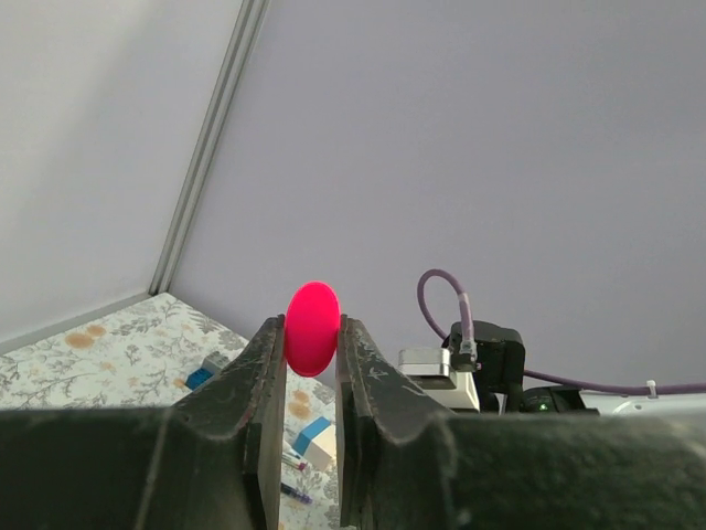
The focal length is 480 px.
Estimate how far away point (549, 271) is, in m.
0.748
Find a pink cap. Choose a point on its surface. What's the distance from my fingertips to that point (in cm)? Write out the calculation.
Where the fingertips would meet: at (316, 329), depth ≈ 14.9 cm
Pink cap: at (312, 317), depth ≈ 13.1 cm
Forward = object depth − fingertip depth = 13.1 − 14.9 = -1.8 cm
Right of the fingertips ≈ -0.1 cm
Down from the fingertips ≈ -0.6 cm
Straight-line distance = √(forward² + right² + down²) = √((-1.8)² + (-0.1)² + (-0.6)²) = 1.9 cm
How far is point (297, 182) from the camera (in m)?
0.849
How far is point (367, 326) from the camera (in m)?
0.859
